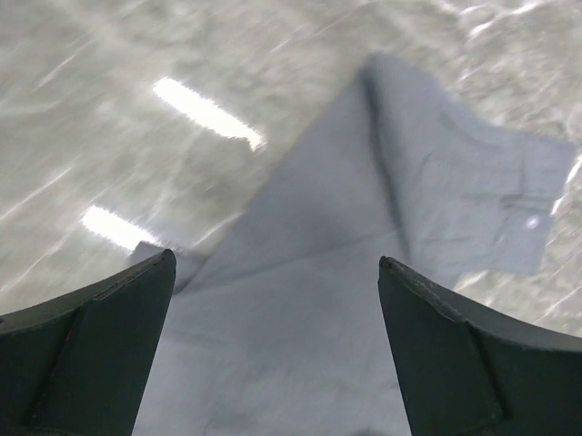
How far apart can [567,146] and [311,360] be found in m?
0.27

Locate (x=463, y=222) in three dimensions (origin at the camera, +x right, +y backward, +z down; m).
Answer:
(0.141, -0.287, 0.001)

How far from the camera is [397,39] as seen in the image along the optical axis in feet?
0.83

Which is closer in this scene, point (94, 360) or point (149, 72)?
point (94, 360)

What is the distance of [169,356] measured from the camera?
0.26m

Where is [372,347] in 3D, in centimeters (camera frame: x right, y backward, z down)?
(6.8, -29.2, 10.5)

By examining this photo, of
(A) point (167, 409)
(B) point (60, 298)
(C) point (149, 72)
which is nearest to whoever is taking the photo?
(B) point (60, 298)

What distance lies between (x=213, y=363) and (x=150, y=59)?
22.1cm

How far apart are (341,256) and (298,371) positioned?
10.0 centimetres

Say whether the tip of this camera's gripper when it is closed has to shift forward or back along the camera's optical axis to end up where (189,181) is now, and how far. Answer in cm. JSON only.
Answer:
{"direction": "forward", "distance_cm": 9.7}

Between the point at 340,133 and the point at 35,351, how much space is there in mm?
226

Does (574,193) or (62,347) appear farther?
(574,193)

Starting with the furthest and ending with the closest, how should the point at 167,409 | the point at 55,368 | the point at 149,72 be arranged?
the point at 167,409
the point at 149,72
the point at 55,368

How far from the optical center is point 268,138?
0.821 ft

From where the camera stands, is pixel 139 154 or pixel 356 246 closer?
pixel 139 154

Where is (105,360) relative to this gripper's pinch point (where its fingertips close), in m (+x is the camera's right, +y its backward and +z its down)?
(-0.044, 0.054, 0.020)

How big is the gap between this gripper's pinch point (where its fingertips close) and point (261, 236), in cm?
11.4

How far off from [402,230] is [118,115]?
0.722ft

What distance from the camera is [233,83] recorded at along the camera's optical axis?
24.0 centimetres

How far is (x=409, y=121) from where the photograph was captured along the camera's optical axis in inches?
10.42

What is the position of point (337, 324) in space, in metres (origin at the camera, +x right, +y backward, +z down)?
(0.038, -0.283, 0.083)

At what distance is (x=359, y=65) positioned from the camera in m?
0.25

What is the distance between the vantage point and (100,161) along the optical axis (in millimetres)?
235

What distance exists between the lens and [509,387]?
0.199ft

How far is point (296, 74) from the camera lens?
0.805 feet

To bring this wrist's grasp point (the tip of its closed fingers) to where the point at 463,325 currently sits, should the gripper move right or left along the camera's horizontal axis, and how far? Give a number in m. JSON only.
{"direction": "right", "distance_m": 0.045}

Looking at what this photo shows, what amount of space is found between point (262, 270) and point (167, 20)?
0.18 metres
